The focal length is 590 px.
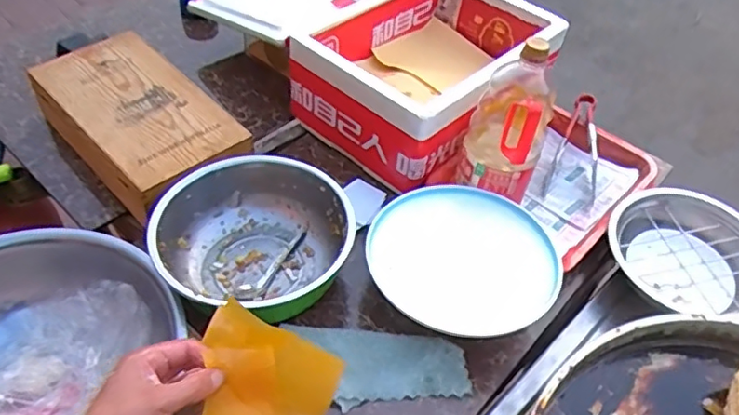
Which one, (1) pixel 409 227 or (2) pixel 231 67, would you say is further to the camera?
(2) pixel 231 67

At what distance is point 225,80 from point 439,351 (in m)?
0.683

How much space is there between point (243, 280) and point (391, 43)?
584mm

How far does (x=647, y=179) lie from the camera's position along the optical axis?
0.996 metres

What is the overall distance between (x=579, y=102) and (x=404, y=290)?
52.6 cm

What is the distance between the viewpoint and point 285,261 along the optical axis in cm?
85.9

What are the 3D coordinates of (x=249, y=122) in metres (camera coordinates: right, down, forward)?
(-0.214, -0.152, 1.054)

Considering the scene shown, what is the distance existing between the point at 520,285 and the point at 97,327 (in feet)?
1.838

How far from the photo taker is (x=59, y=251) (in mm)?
777

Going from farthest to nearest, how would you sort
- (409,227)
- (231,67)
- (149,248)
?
1. (231,67)
2. (409,227)
3. (149,248)

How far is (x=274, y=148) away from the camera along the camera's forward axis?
3.421 ft

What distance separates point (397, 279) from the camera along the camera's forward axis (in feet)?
2.618

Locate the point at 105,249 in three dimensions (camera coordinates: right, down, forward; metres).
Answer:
(-0.345, 0.055, 0.772)

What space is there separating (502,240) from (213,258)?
1.354 ft

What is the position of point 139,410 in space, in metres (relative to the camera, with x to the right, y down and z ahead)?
(-0.162, 0.143, 0.415)

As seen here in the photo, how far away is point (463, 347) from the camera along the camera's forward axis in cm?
77.2

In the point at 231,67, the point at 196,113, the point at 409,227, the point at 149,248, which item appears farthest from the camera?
the point at 231,67

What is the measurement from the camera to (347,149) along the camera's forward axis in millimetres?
1003

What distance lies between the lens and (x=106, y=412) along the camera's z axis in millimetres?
411

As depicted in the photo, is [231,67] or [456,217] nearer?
[456,217]

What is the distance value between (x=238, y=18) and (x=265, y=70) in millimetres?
173

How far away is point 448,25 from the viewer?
1.196m

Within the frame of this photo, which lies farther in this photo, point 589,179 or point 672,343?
point 589,179
